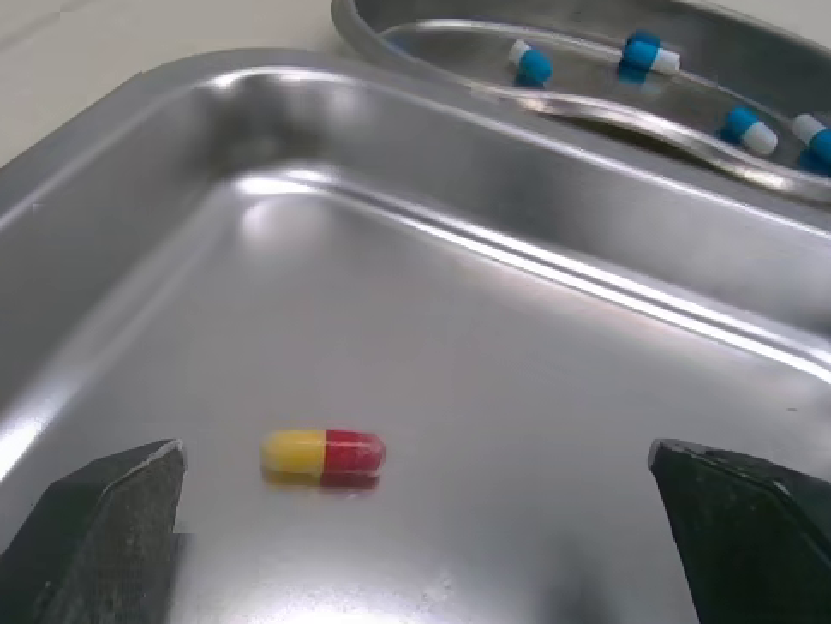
With the blue-white capsule located at (828, 146) as reference, answer right or left: where is the red-yellow capsule located at (317, 455) in the image?

left

Which side of the image would the blue-white capsule located at (828, 146) move toward on its way to the shiny silver tray located at (264, 242), the left or the right?

left

hey, quick one: if someone slid the red-yellow capsule located at (317, 455) over to the blue-white capsule located at (828, 146), would it be getting closer to the camera or farther from it?

farther

To put the shiny silver tray located at (264, 242) at the blue-white capsule located at (828, 146), which way in the frame must it move? Answer with up or down.

up

Should the red-yellow capsule located at (317, 455) go down or up in the frame in order to reach the shiny silver tray located at (264, 242)?

up

